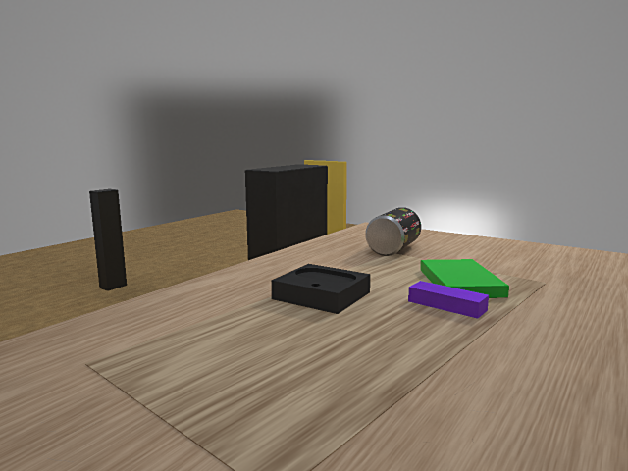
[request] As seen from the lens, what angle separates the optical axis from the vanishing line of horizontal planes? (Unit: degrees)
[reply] 13 deg
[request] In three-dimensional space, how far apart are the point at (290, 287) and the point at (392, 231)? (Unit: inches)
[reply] 11.2 inches
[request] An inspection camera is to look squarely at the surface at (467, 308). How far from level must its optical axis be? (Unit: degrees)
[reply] 0 deg
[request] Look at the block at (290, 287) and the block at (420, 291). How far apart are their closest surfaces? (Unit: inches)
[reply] 2.3 inches
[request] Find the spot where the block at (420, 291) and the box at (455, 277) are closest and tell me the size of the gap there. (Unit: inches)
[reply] 0.3 inches
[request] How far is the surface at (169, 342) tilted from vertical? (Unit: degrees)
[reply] 90 deg
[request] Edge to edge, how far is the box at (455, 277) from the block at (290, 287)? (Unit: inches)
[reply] 3.9 inches
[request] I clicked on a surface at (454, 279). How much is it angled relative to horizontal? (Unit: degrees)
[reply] 0 deg
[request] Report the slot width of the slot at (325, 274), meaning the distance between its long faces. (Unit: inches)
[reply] 1.8 inches
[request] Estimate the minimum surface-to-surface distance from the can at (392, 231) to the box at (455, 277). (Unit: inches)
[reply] 2.9 inches
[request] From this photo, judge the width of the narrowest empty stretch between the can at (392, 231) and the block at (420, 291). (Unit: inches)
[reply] 7.4 inches
